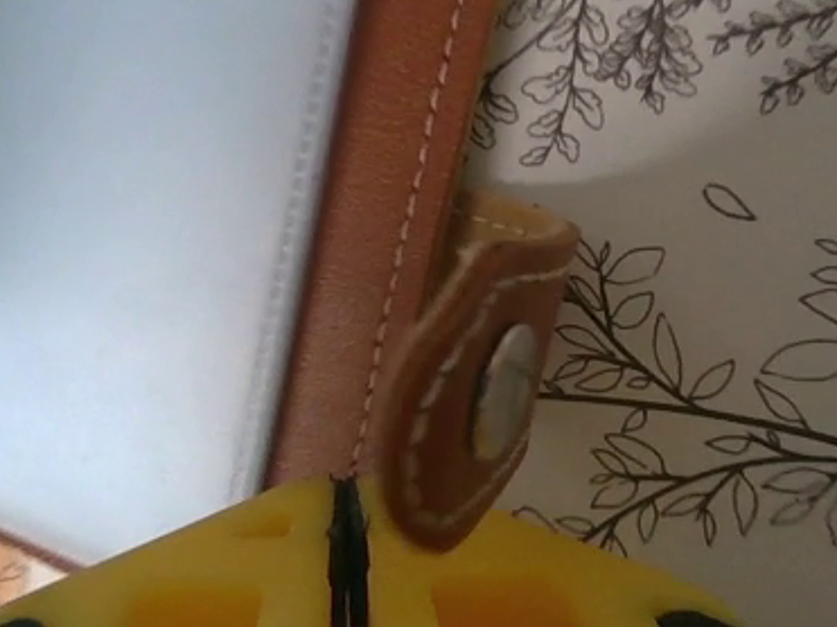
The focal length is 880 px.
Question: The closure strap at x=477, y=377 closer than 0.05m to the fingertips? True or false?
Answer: True

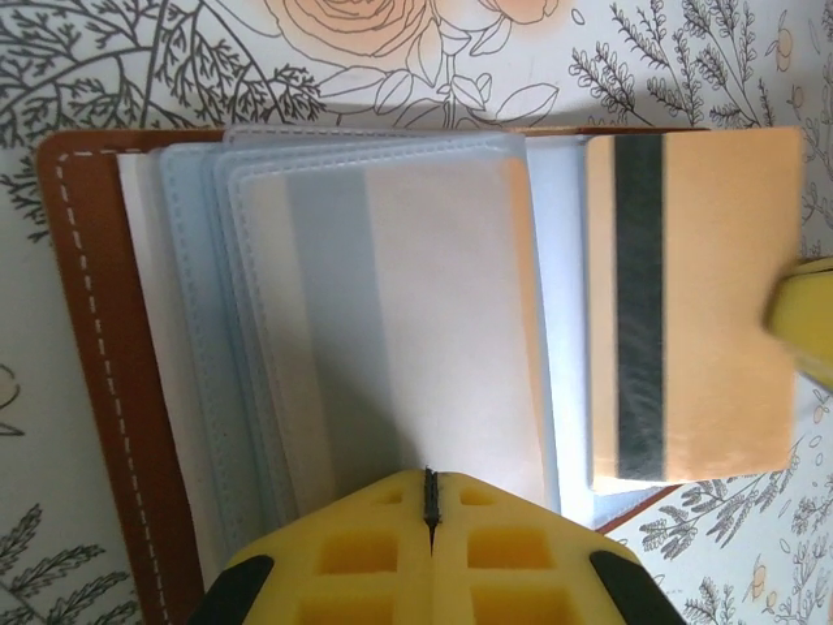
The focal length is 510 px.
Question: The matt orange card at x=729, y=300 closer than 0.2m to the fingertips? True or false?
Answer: True

